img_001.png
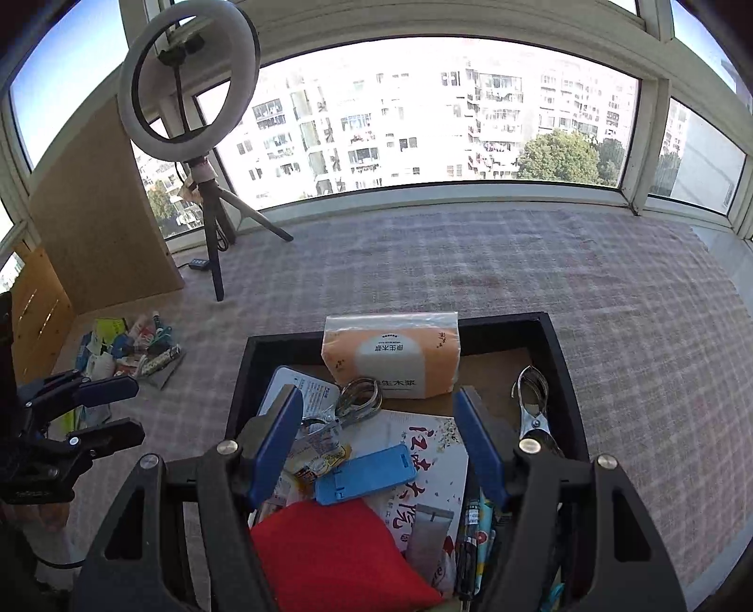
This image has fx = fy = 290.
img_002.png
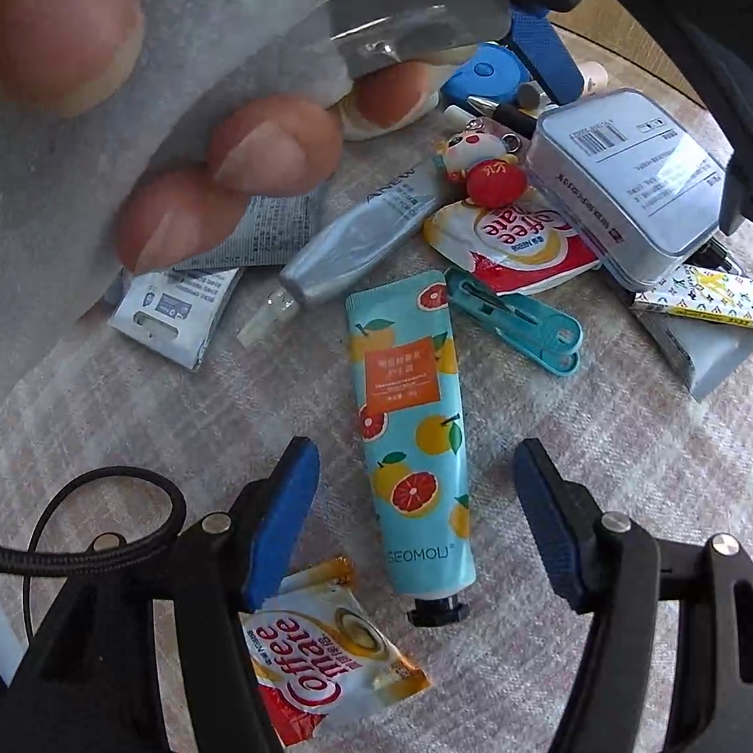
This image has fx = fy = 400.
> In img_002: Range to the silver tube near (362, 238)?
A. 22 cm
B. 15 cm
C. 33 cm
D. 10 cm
B
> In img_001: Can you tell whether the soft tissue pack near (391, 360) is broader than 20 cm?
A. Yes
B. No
B
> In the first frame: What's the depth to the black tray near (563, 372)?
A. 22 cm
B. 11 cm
A
